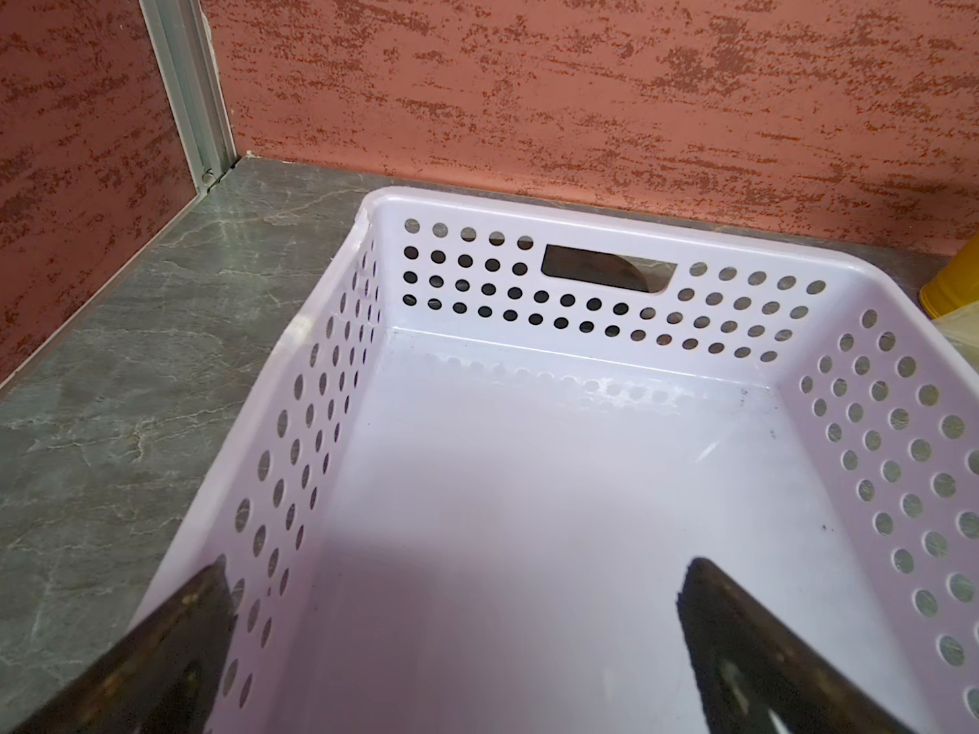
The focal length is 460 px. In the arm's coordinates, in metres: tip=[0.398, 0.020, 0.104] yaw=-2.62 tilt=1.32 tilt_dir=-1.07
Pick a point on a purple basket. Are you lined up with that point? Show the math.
Purple basket: pixel (584, 220)
Spot straight below the gripper: (433, 696)
Error right in the picture ~ 0.060 m
Error up in the picture ~ 0.155 m
Picture right, in the arm's axes = (cos(yaw), sin(yaw)) = (cos(-2.62), sin(-2.62)) = (-0.867, -0.498)
Picture up, in the arm's axes = (-sin(yaw), cos(yaw)) = (0.498, -0.867)
Move = error right * picture right + error up * picture up = 0.060 * (-0.867, -0.498) + 0.155 * (0.498, -0.867) = (0.025, -0.164) m
Target = tip + move = (0.398, 0.020) + (0.025, -0.164) = (0.423, -0.144) m
Length of the move = sqrt(0.025**2 + (-0.164)**2) = 0.166 m
Lined up (within 0.02 m)? 0.166 >= 0.02, so no
